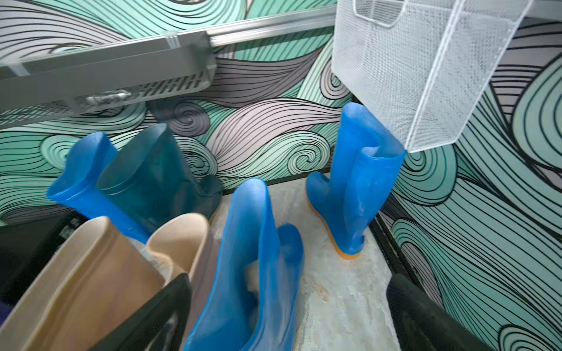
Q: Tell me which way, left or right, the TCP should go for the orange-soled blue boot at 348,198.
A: For alignment with the orange-soled blue boot at 348,198, the direction of travel is right.
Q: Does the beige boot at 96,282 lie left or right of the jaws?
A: Compared with the jaws, the beige boot at 96,282 is off to the left.
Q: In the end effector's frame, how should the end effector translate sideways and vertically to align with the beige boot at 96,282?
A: To center the beige boot at 96,282 on the tool axis, the gripper moves 19.5 cm to the left and 9.6 cm down.
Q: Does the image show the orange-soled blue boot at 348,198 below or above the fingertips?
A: The orange-soled blue boot at 348,198 appears above the fingertips in the image.
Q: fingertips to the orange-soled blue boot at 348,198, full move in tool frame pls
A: Using the gripper's own axes, the move from the fingertips to the orange-soled blue boot at 348,198 is 10.3 cm to the right, 9.2 cm down and 21.5 cm forward.
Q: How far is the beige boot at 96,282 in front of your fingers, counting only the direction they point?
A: Ignoring sideways offset, the beige boot at 96,282 is ahead of the fingertips along the gripper's pointing direction by 7.1 cm.
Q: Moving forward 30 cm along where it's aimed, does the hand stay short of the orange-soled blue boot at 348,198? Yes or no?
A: No
